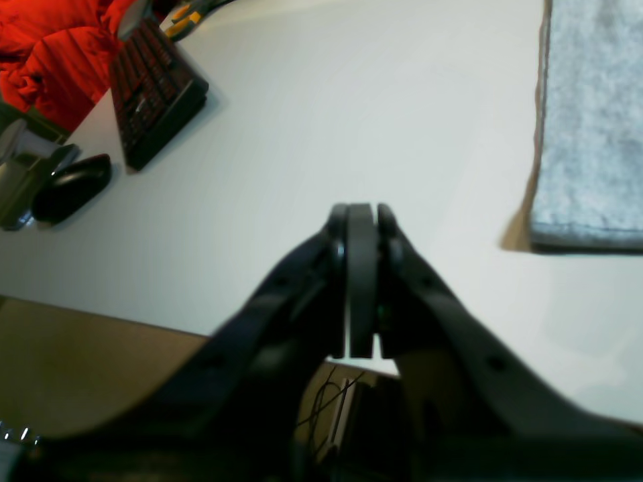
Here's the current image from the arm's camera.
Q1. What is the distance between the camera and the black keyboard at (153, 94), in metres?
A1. 0.439 m.

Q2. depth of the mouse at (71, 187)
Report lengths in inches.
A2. 17.3 in.

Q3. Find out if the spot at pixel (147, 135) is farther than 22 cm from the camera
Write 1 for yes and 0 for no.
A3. 1

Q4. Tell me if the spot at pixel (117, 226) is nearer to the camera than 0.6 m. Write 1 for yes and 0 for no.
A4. 1

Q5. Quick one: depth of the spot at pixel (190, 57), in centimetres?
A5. 54.1 cm.

